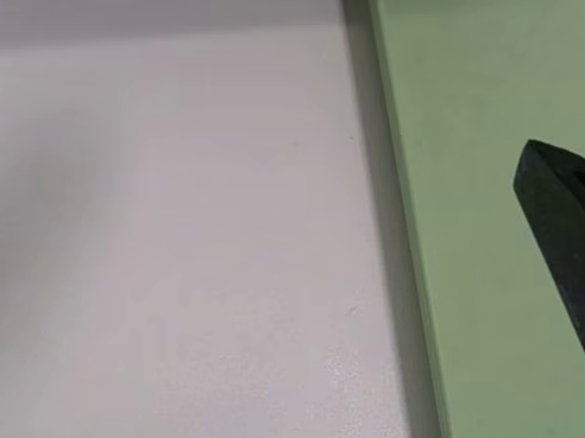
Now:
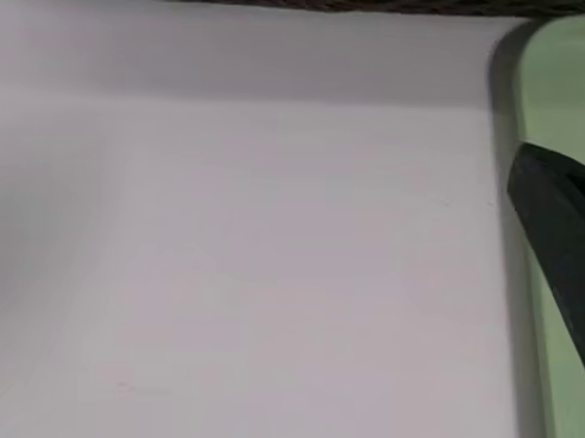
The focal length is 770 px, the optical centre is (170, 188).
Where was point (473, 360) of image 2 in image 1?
[349, 330]
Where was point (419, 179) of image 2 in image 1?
[267, 120]
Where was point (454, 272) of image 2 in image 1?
[318, 227]
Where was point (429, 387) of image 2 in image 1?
[300, 371]
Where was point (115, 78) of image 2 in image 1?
out of view
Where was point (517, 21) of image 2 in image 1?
out of view
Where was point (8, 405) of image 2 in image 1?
out of view
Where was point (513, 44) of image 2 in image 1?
out of view
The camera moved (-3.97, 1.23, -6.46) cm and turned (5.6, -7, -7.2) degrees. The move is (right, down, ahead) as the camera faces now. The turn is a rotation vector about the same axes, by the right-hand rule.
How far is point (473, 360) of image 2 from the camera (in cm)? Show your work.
Same point in image 1: (349, 330)
Lens distortion: small
Without the rotation = (349, 330) rotated by (-5.6, 7, 7.2) degrees = (432, 445)
Parallax in y = 445 - 360 = 85 px
Pixels from centre = 445 - 188 = 257 px
Depth = (focal length × move down - pixels from centre × move ahead) / parallax = (770 × 1.23 - 257 × (-6.46)) / 85 = (947.1 - (-1660.22)) / 85 = 2607.32 / 85 = 30.7 cm
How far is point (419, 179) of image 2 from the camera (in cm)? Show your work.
Same point in image 1: (267, 120)
Lens distortion: small
Without the rotation = (267, 120) rotated by (-5.6, 7, 7.2) degrees = (367, 214)
Parallax in x = 367 - 419 = -52 px
Pixels from centre = 367 - 170 = 197 px
Depth = (focal length × move right - pixels from centre × move ahead) / parallax = (770 × (-3.97) - 197 × (-6.46)) / (-52) = (-3056.9 - (-1272.62)) / (-52) = -1784.28 / (-52) = 34.3 cm
